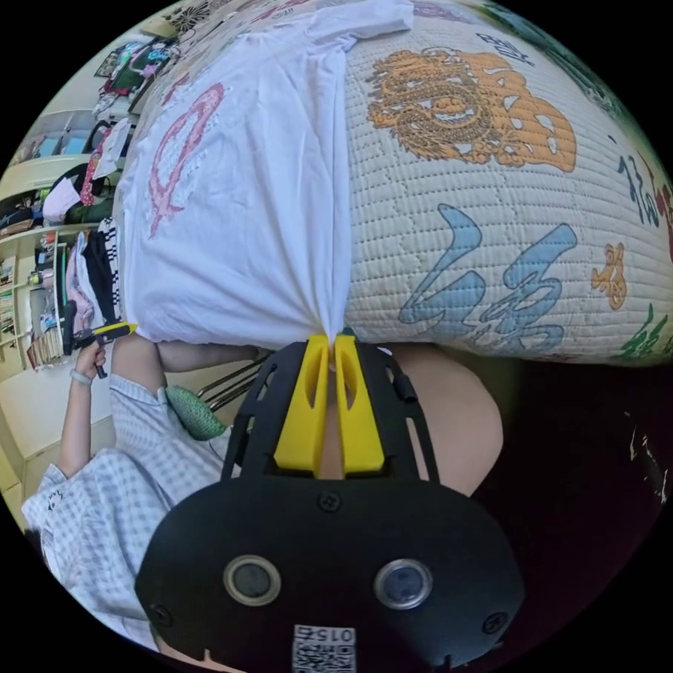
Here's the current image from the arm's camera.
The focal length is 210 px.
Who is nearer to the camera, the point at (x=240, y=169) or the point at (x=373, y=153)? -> the point at (x=373, y=153)
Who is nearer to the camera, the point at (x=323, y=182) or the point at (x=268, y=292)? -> the point at (x=323, y=182)
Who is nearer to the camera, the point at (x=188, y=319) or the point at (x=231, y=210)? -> the point at (x=231, y=210)
